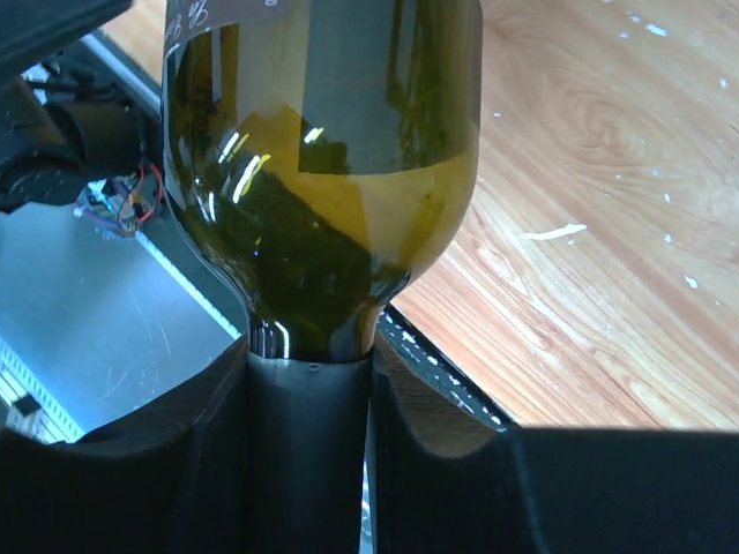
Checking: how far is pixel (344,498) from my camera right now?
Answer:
Roughly 11.0 centimeters.
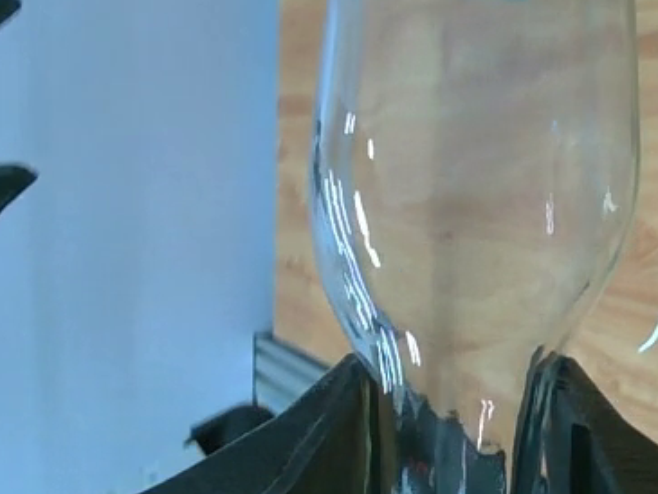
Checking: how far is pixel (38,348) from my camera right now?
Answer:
Roughly 85.5 centimeters.
